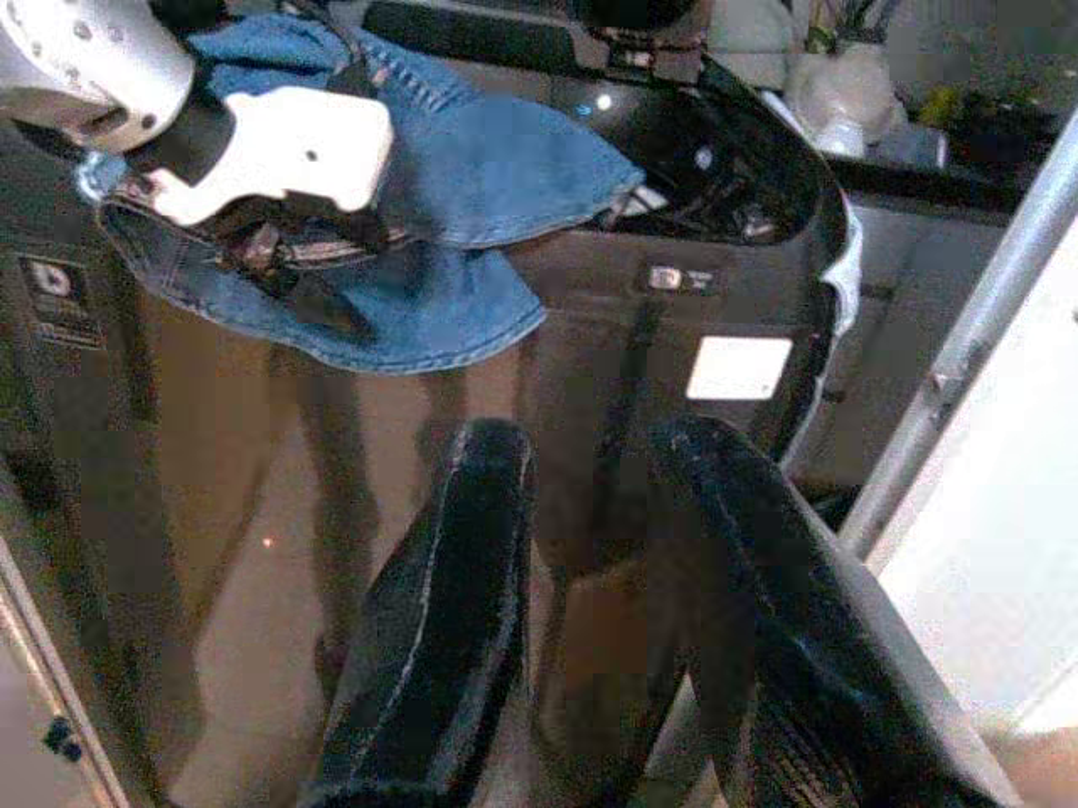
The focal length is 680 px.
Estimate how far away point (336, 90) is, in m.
0.277
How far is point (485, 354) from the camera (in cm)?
37.4
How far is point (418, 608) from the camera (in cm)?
6.2
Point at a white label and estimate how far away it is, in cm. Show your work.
Pixel: (738, 369)
Edge pixels: (694, 368), (784, 368)
Span in pixels = 784 - 694 = 90 px
Actual span ≈ 6.0 cm
Depth = focal length × actual span / span in pixels = 680 × 6.0 / 90 = 45.3 cm
